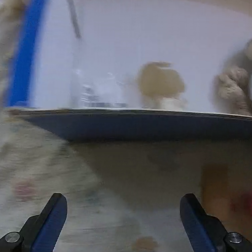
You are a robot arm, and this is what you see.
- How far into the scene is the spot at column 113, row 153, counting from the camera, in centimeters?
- The spot at column 113, row 153 appears at a camera distance of 16.9 centimeters.
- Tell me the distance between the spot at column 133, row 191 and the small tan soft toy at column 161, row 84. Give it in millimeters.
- The distance separating the spot at column 133, row 191 and the small tan soft toy at column 161, row 84 is roughly 92 millimeters.
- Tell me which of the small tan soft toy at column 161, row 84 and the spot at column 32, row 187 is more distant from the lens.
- When the small tan soft toy at column 161, row 84 and the spot at column 32, row 187 are compared by camera distance, the farther is the small tan soft toy at column 161, row 84.
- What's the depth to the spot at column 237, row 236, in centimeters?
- The distance from the camera to the spot at column 237, row 236 is 6.8 centimeters.
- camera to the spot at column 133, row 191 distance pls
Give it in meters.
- Seen from the camera, the spot at column 133, row 191 lies at a depth of 0.157 meters.
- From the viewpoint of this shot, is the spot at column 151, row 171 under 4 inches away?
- No
